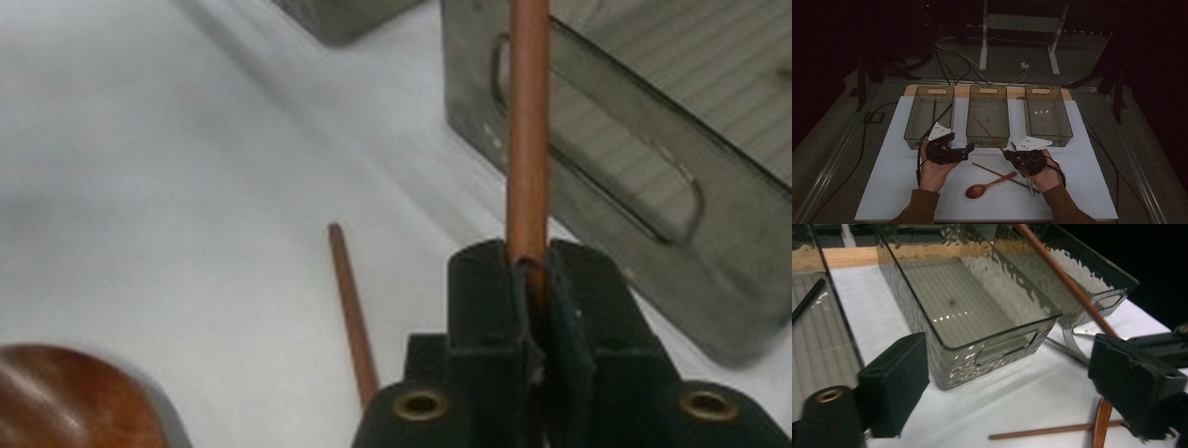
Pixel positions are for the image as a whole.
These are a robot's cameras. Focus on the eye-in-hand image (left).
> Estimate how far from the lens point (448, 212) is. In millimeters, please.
247
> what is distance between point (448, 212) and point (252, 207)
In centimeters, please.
7.2
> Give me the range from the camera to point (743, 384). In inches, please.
7.7
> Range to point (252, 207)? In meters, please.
0.256
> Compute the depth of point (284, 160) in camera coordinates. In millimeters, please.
270
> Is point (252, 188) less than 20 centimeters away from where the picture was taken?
no
